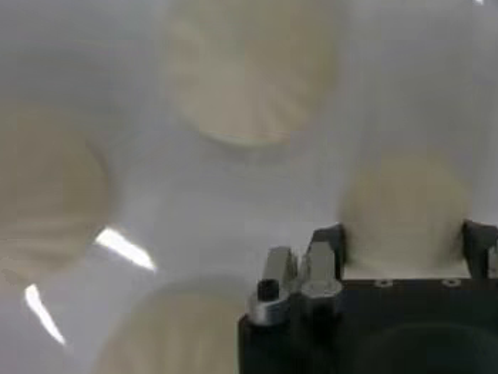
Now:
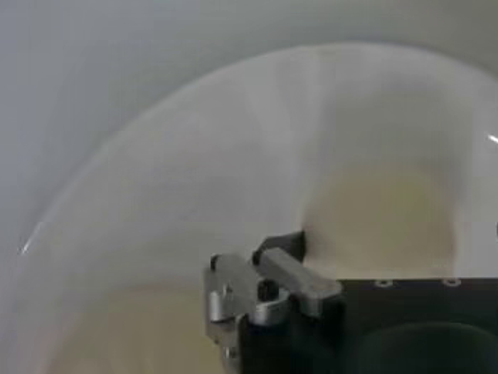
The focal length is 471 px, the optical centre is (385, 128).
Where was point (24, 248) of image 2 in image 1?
out of view
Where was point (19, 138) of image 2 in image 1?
out of view
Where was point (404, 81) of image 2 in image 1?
out of view
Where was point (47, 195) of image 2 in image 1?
out of view
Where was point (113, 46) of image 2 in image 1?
out of view
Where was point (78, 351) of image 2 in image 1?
out of view
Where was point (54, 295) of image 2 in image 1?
out of view
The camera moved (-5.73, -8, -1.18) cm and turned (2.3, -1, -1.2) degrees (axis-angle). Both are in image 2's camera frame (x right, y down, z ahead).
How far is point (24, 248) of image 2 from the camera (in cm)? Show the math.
Same point in image 1: out of view, so can't triangulate
Depth ~ 21.0 cm
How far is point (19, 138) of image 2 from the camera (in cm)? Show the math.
Same point in image 1: out of view, so can't triangulate
Depth ~ 21.0 cm
